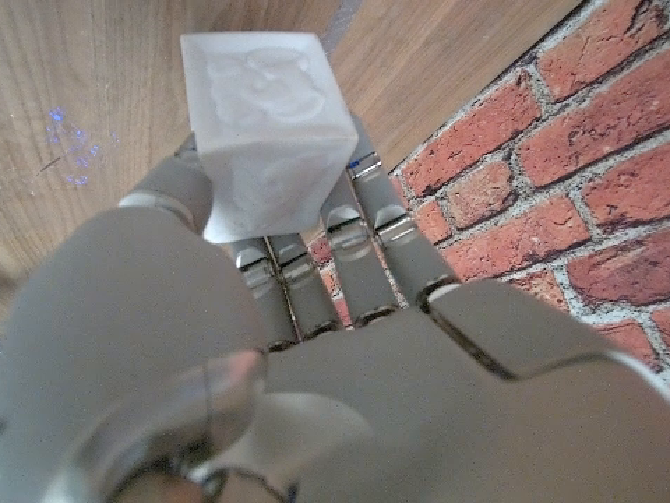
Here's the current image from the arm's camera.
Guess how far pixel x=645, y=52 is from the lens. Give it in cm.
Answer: 33.3 centimetres
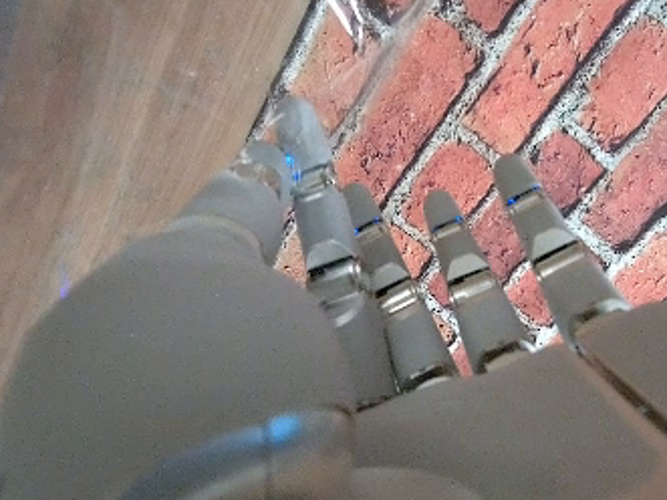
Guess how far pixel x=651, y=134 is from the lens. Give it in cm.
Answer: 35.0 centimetres
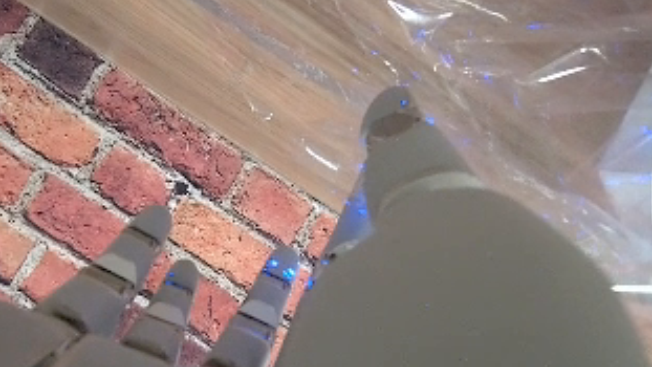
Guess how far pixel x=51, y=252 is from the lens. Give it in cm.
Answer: 48.9 centimetres
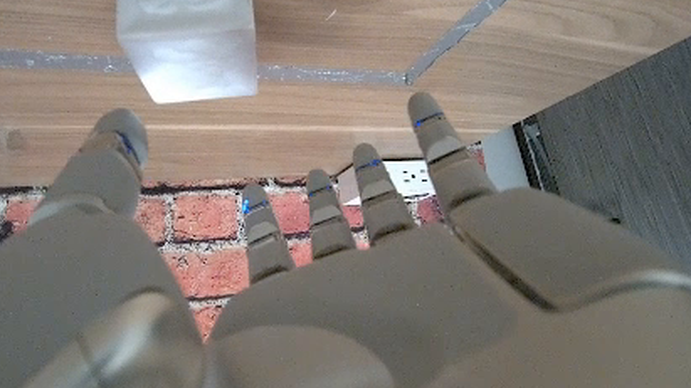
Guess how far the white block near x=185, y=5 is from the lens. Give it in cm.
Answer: 12.7 centimetres
